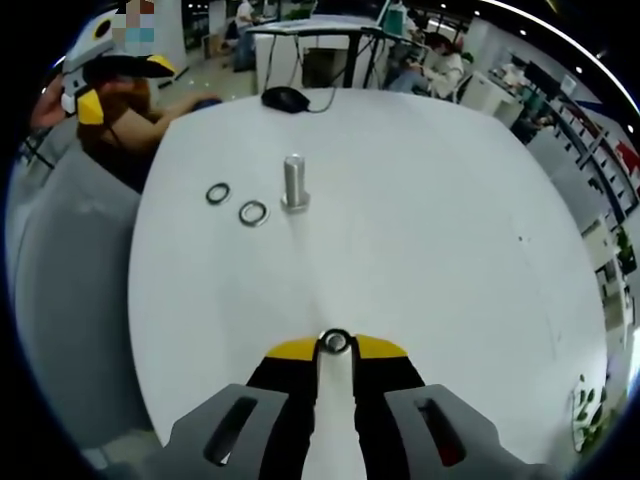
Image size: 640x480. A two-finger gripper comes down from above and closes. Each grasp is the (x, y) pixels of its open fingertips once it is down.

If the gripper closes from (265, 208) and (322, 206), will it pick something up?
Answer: No

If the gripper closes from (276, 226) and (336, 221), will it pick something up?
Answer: No

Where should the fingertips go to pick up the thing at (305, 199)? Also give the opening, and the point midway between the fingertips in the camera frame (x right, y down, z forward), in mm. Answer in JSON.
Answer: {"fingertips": [[268, 182], [320, 181]], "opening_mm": 54, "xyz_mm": [-34, -63, 209]}

